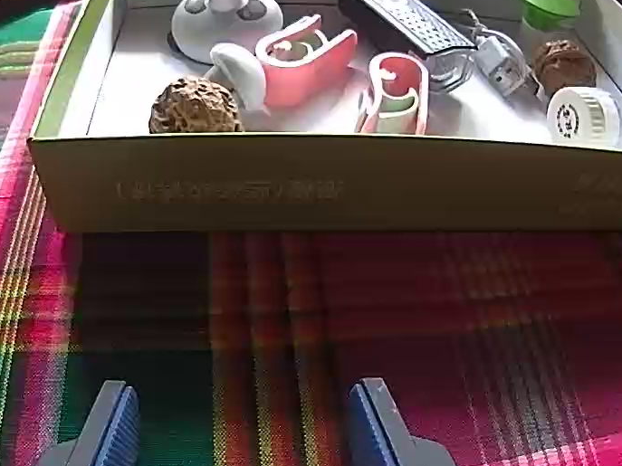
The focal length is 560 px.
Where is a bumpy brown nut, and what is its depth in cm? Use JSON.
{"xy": [195, 106], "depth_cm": 15.1}
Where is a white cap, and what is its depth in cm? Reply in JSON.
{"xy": [584, 115], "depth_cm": 16.2}
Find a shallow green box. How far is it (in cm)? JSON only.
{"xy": [378, 192], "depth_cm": 14.3}
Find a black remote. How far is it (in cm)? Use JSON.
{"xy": [401, 20], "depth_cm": 19.5}
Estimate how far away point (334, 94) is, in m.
0.199
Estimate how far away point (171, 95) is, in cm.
15.6
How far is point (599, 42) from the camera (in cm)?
22.1
